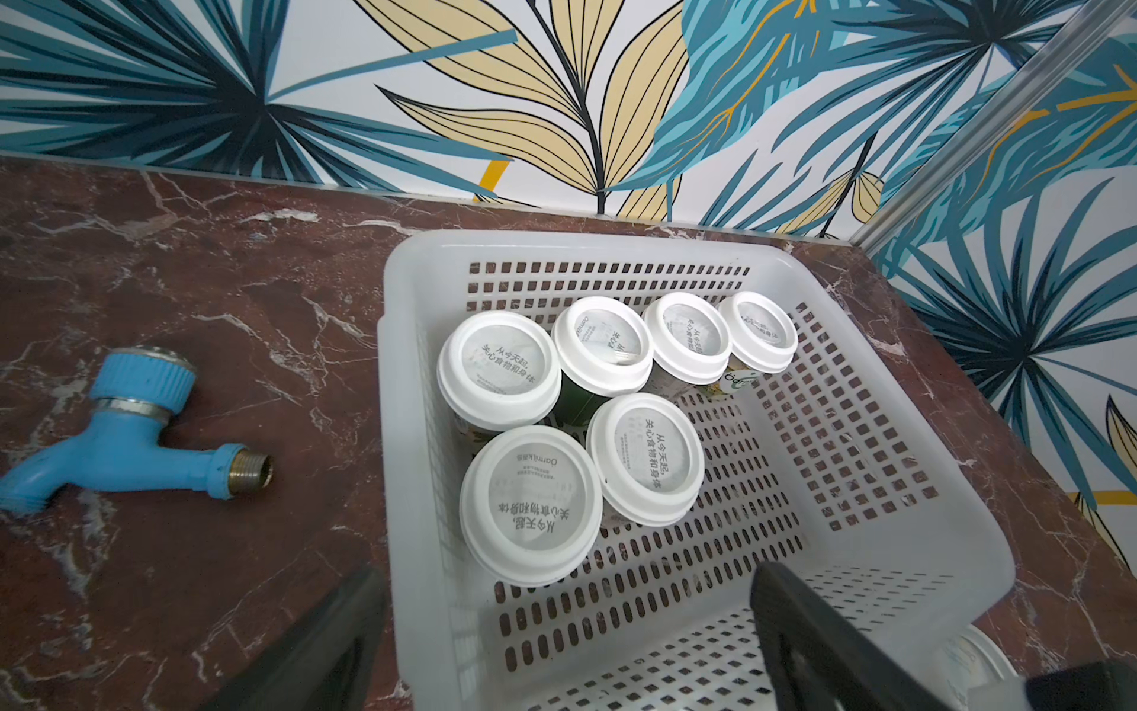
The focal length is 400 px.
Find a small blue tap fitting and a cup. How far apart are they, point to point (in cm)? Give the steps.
Small blue tap fitting: at (116, 457), depth ~ 20.1 cm
Cup: at (530, 505), depth ~ 19.7 cm
Gap across the image ~ 21.2 cm
Depth gap = 20.1 - 19.7 = 0.4 cm
Straight-line distance = sqrt(gap across the image**2 + depth gap**2) = sqrt(21.2**2 + 0.4**2) = 21.2 cm
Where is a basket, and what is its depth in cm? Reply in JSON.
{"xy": [838, 492], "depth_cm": 32.2}
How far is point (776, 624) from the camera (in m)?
0.09
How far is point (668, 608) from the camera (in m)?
0.26
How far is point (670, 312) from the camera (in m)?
0.31
